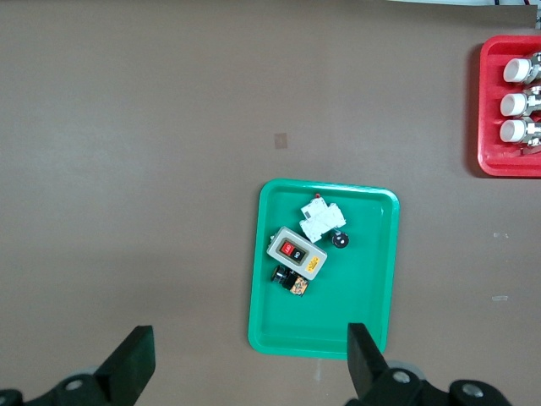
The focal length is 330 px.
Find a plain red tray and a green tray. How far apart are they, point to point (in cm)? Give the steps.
Plain red tray: pixel (500, 158), depth ~ 63.8 cm
Green tray: pixel (350, 291), depth ~ 63.9 cm
Gap in the image plane ~ 39.4 cm
Depth gap = 63.9 - 63.8 = 0.1 cm
Total distance = sqrt(gap in the image plane**2 + depth gap**2) = sqrt(39.4**2 + 0.1**2) = 39.4 cm
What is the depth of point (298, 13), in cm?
62.2
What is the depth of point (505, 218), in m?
0.645
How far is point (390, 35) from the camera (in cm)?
62.7
